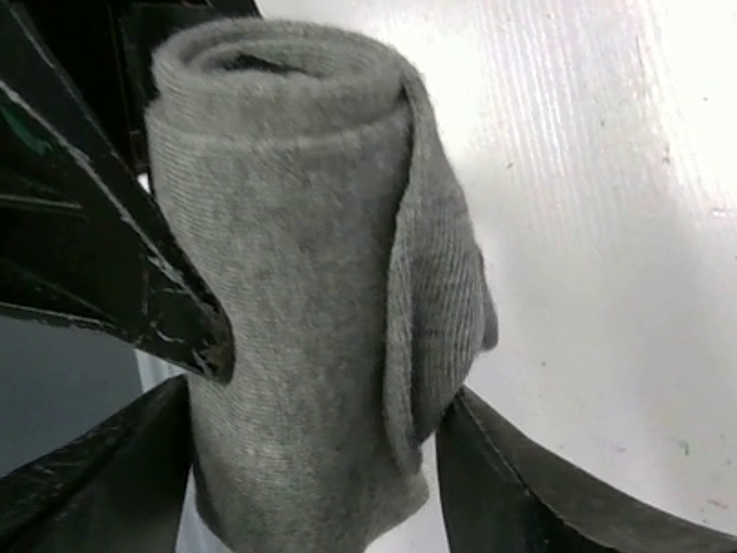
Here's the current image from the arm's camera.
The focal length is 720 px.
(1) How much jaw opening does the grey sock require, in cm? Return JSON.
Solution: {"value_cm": 4.2}
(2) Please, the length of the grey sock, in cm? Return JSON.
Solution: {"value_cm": 9.2}
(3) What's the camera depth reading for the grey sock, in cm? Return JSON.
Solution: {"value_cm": 10.0}
